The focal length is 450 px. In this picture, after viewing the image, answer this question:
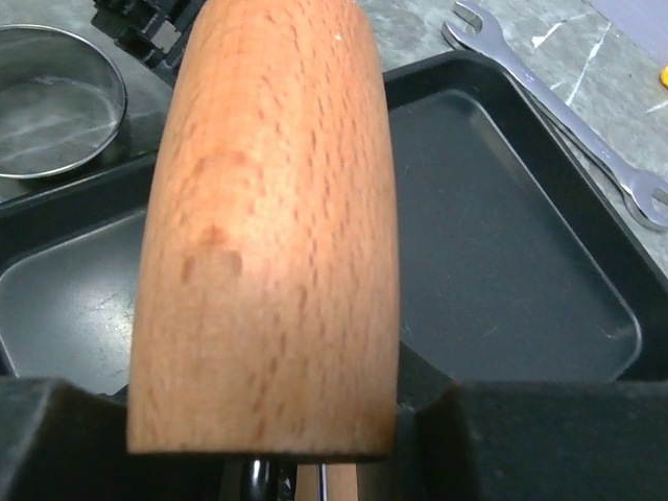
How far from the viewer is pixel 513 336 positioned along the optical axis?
26.1cm

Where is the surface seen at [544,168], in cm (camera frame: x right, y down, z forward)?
(14.0, -5.5, 30.1)

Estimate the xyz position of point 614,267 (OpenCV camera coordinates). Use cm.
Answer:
(17.9, 1.1, 28.8)

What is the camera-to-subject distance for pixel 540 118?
296mm

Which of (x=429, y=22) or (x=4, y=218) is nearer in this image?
(x=4, y=218)

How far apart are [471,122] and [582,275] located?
124 mm

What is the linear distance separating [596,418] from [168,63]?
18.4 centimetres

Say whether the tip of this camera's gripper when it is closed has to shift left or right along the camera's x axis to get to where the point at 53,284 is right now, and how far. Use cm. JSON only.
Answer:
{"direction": "left", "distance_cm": 12.2}

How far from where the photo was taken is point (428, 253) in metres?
0.266

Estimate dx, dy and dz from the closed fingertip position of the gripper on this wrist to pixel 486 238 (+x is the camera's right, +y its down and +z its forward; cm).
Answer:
(10.1, -2.5, 13.1)

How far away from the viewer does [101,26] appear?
171 millimetres

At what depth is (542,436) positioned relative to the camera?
1.23 inches

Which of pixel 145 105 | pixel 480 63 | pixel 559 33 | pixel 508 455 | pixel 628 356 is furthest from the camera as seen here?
pixel 559 33

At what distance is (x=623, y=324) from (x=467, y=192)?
129mm

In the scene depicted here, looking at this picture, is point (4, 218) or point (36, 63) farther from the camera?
point (36, 63)

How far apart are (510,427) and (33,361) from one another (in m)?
0.217

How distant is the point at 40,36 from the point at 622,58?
0.430 m

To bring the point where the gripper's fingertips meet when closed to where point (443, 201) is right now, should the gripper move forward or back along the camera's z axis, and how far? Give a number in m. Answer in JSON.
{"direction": "forward", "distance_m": 0.132}

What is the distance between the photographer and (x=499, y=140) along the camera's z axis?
12.28 inches

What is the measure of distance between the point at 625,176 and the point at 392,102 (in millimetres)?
181

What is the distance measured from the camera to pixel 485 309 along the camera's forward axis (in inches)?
10.34

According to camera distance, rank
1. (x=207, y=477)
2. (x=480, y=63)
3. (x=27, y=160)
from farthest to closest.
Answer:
(x=480, y=63)
(x=27, y=160)
(x=207, y=477)

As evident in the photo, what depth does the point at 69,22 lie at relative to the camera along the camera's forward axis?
0.836 ft

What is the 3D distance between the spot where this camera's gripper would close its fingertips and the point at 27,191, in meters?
0.144

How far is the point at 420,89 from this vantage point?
11.74 inches

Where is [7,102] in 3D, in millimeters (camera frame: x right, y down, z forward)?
(-168, -76, 229)
